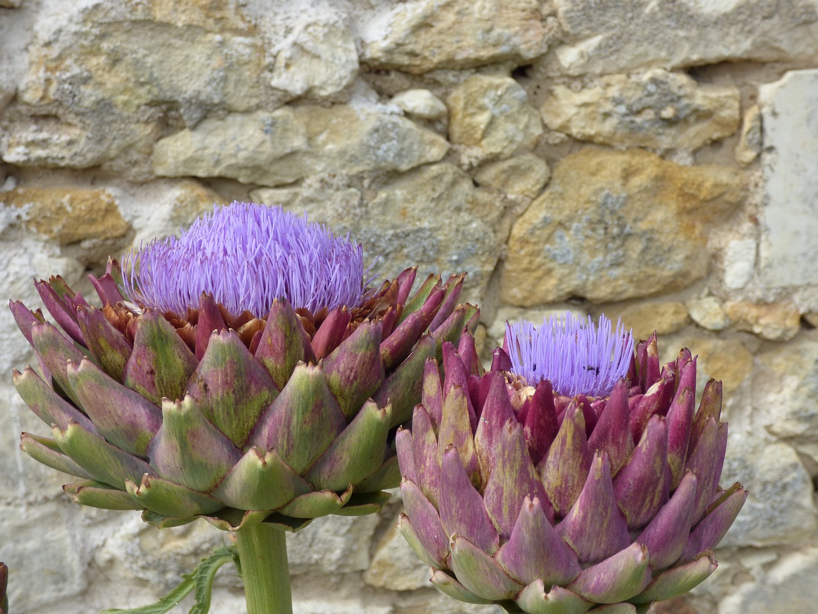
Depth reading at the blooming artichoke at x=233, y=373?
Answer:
about 38.5 cm
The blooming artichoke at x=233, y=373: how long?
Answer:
about 15.2 cm
